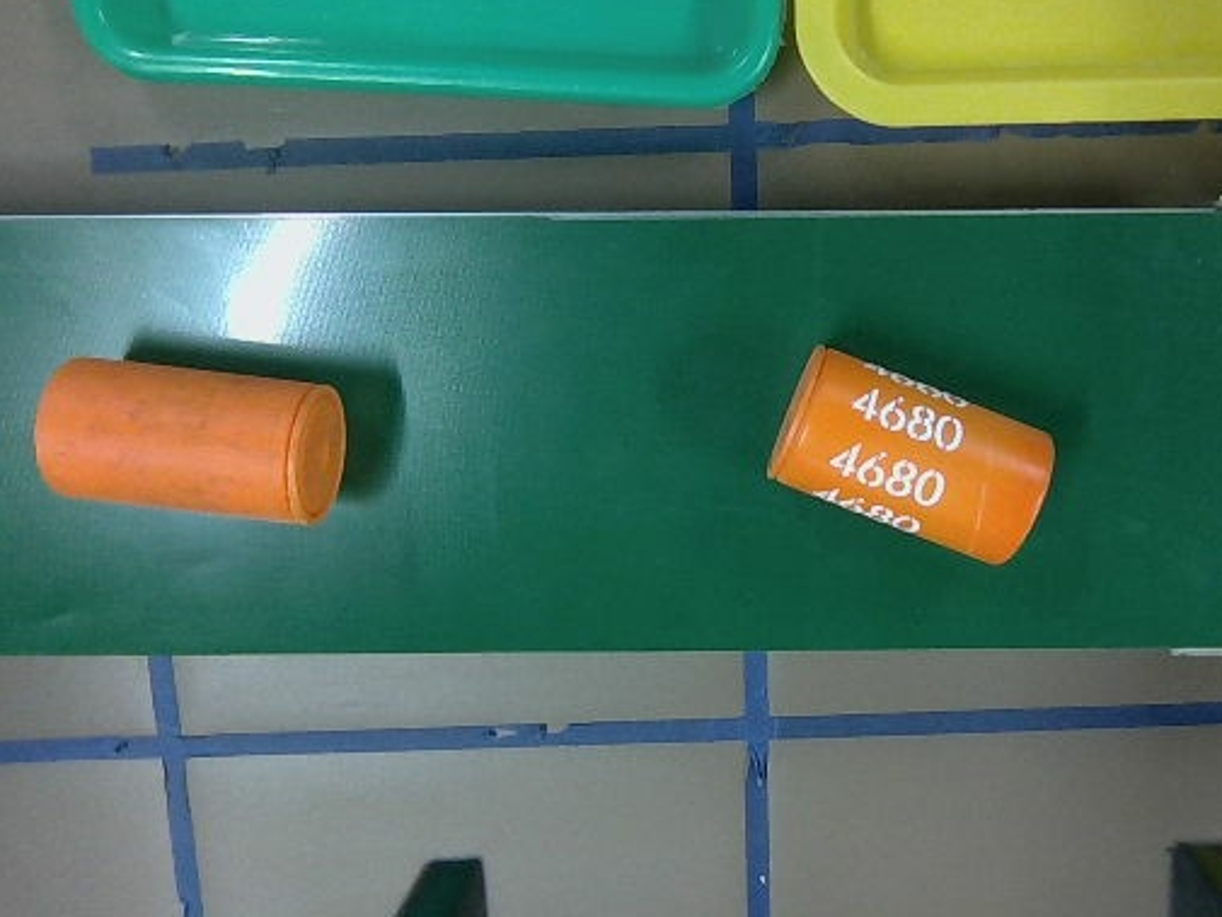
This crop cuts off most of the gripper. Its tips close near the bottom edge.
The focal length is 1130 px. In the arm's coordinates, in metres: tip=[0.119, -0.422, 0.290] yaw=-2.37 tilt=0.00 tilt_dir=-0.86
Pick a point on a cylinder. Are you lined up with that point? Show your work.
Cylinder: at (891, 448)
Going straight down, the gripper lands at: (775, 569)
Offset right in the picture ≈ 0.036 m
Offset up in the picture ≈ 0.043 m
Picture right, in the arm's axes = (cos(yaw), sin(yaw)) = (cos(-2.37), sin(-2.37)) = (-0.717, -0.697)
Picture up, in the arm's axes = (-sin(yaw), cos(yaw)) = (0.697, -0.717)
Move = offset right · picture right + offset up · picture up = 0.036 · (-0.717, -0.697) + 0.043 · (0.697, -0.717) = (0.004, -0.056) m
Goal = tip + move = (0.119, -0.422) + (0.004, -0.056) = (0.123, -0.478) m
Length of the move = √(0.004² + (-0.056)²) = 0.056 m
Lined up (within 0.02 m)? 0.056 ≥ 0.02, so no
